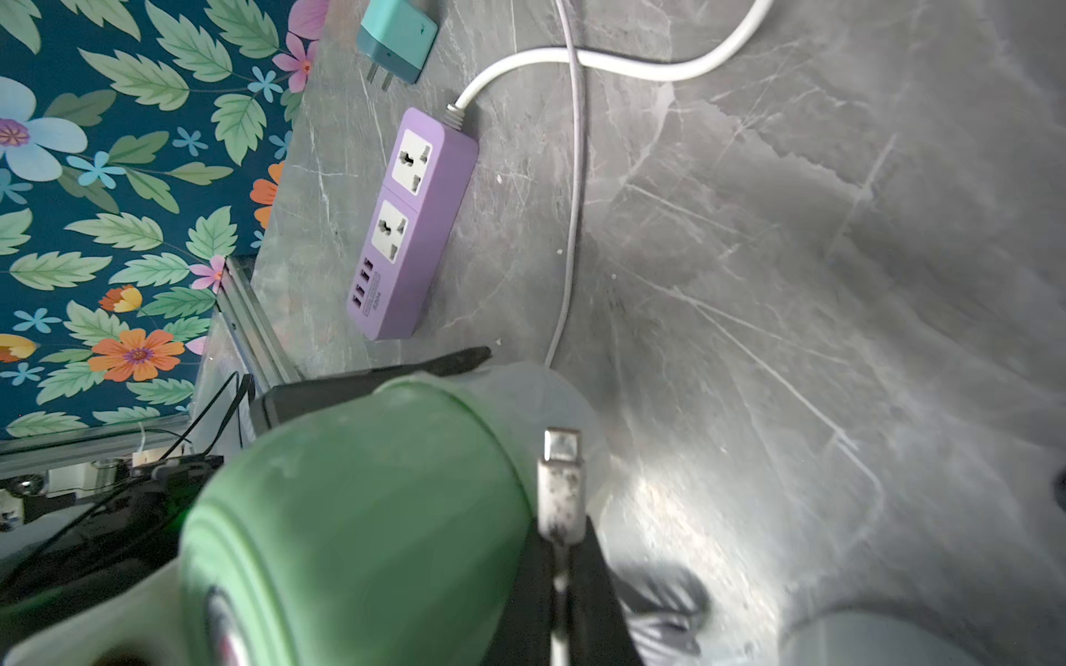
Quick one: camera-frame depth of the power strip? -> The camera is 24.5 centimeters from the power strip.
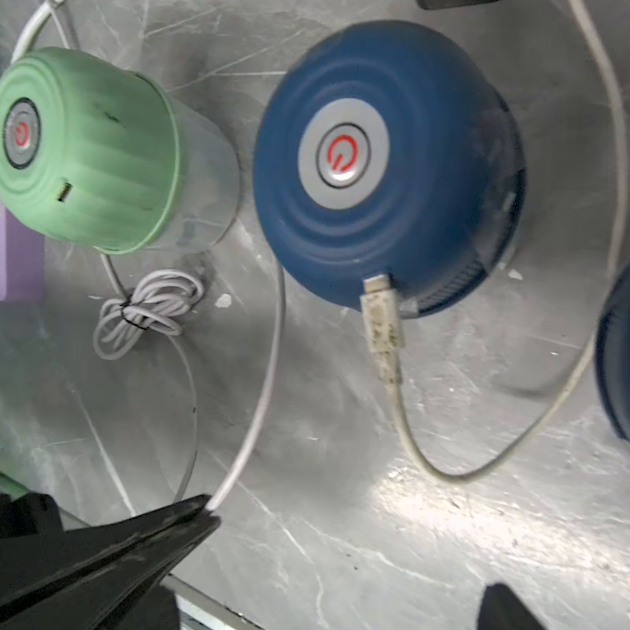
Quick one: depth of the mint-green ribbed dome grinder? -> The camera is 20.6 centimeters from the mint-green ribbed dome grinder.
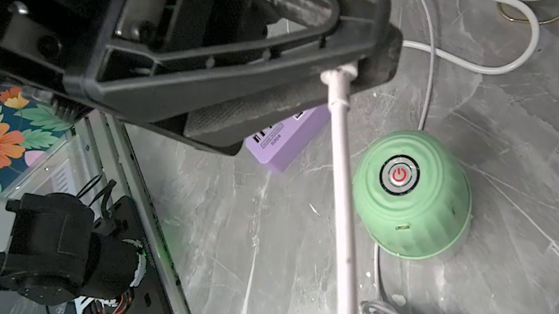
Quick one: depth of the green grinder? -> The camera is 26.6 centimeters from the green grinder.
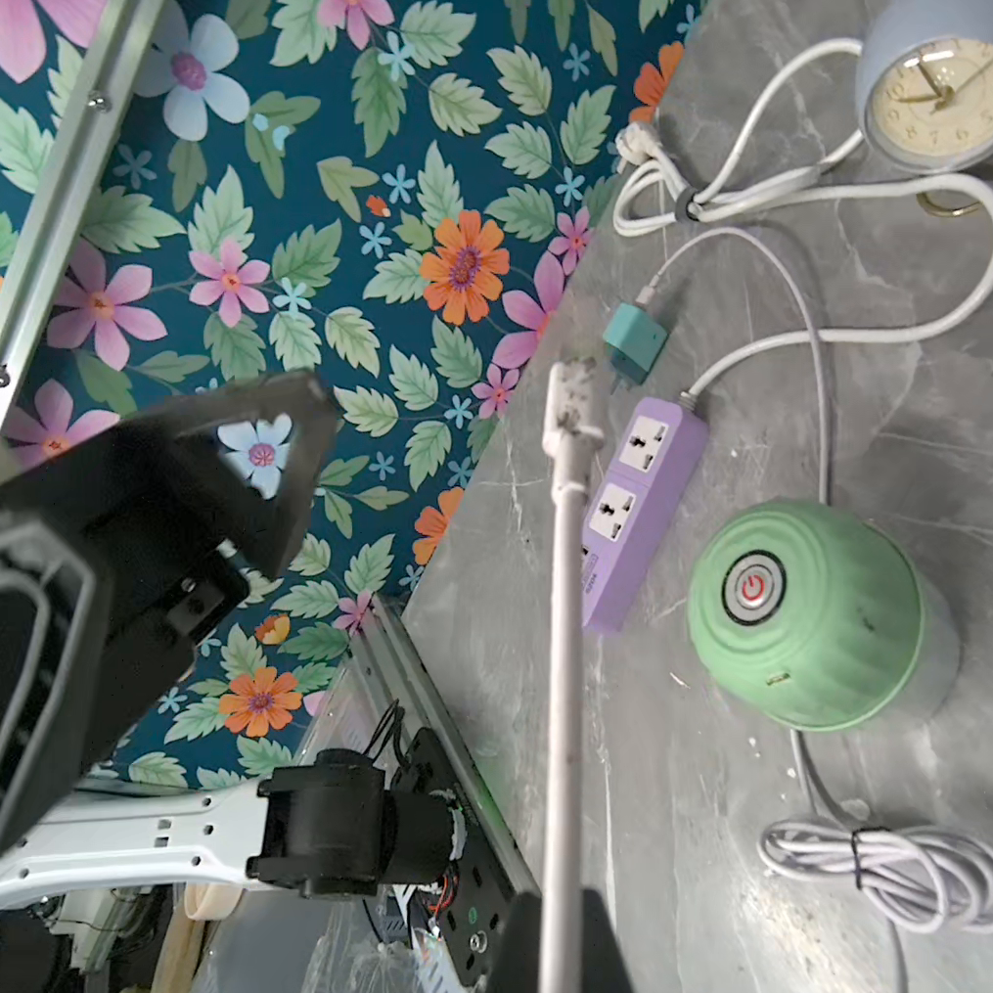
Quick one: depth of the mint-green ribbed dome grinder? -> The camera is 24.4 centimeters from the mint-green ribbed dome grinder.
